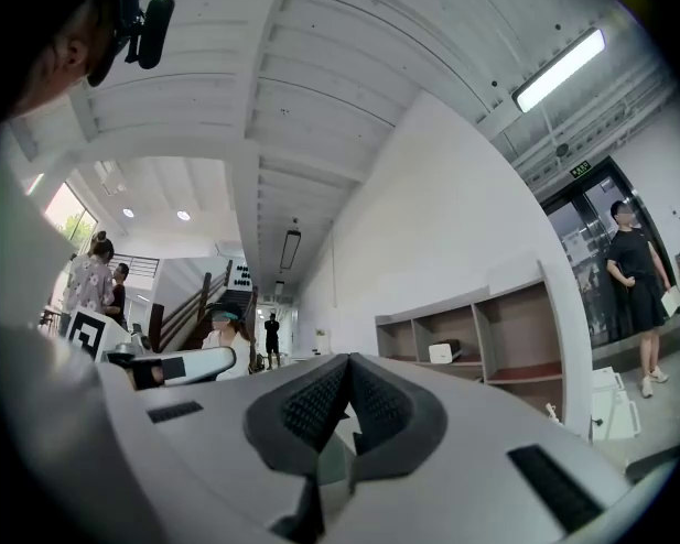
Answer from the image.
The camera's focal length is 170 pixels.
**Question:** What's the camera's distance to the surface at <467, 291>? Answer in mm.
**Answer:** approx. 616 mm

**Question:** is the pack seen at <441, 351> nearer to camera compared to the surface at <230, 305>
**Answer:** yep

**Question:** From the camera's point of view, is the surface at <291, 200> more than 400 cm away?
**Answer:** nope

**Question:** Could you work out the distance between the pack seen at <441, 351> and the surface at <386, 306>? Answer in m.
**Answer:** approx. 0.610 m

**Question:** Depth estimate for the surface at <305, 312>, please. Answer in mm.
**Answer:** approx. 3670 mm

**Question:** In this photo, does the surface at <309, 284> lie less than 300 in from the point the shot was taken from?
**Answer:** yep

